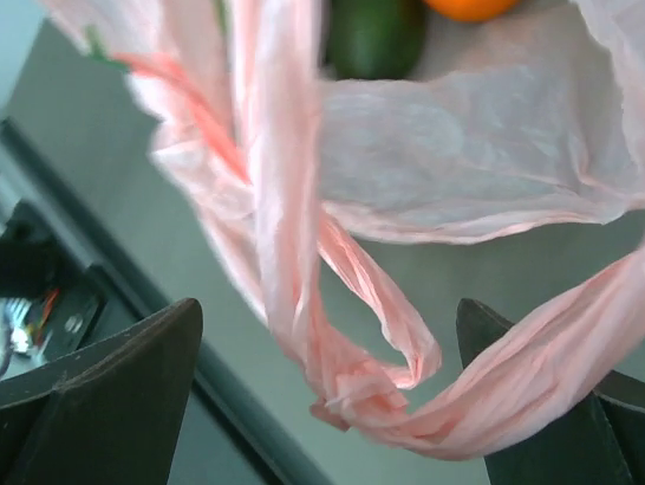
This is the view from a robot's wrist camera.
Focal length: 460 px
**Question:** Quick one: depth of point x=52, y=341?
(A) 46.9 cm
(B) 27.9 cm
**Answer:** (A)

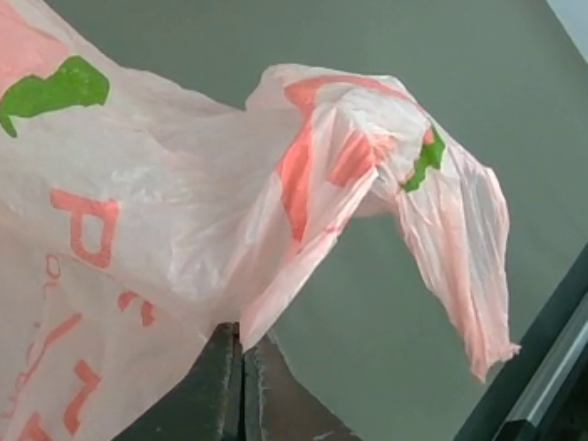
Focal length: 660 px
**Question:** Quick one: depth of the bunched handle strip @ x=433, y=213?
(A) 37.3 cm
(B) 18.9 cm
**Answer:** (B)

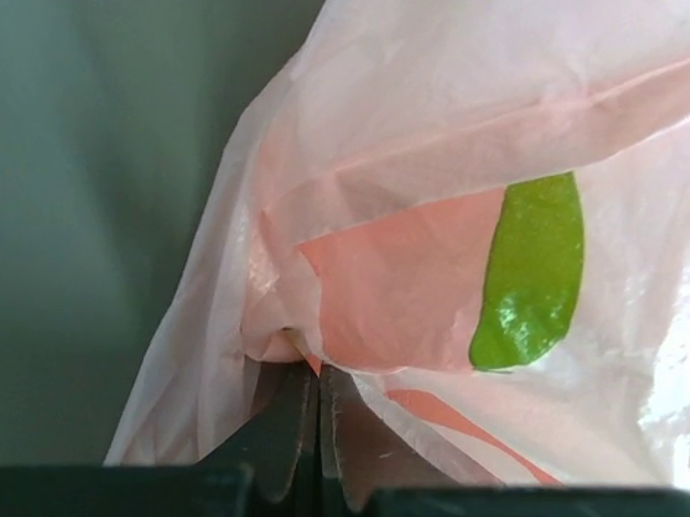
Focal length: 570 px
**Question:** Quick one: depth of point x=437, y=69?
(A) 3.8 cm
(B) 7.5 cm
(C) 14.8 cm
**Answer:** (C)

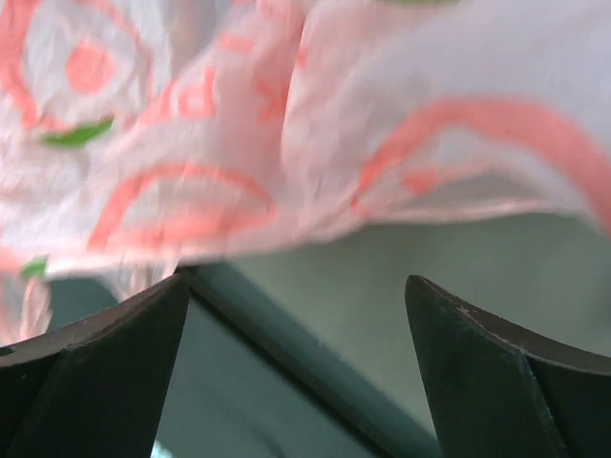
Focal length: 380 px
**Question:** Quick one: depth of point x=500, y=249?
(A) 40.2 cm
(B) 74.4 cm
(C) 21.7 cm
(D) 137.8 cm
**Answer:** (C)

